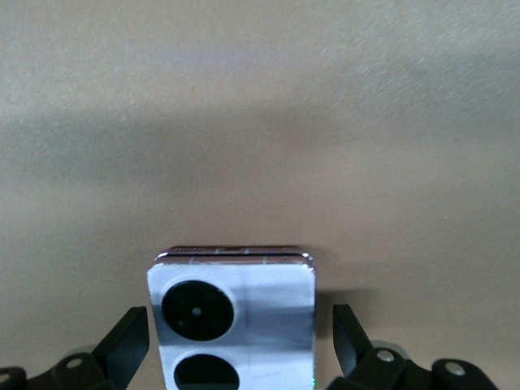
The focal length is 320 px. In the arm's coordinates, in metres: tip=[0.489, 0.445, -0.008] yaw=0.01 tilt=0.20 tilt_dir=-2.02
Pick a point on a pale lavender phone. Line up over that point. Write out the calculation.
Pale lavender phone: at (231, 313)
Where the gripper would land: (241, 310)
Gap right in the image ≈ 0.000 m
Gap up in the image ≈ 0.017 m
Image right, in the arm's axes = (cos(yaw), sin(yaw)) = (cos(0.01), sin(0.01)) = (1.000, 0.010)
Image up, in the arm's axes = (-sin(yaw), cos(yaw)) = (-0.010, 1.000)
Move = gap right × image right + gap up × image up = 0.000 × (1.000, 0.010) + 0.017 × (-0.010, 1.000) = (0.000, 0.017) m
New position = tip + move = (0.489, 0.445) + (0.000, 0.017) = (0.489, 0.462) m
Distance to move = √(0.000² + 0.017²) = 0.017 m
Lined up before the move (within 0.02 m)? 0.017 < 0.02, so yes
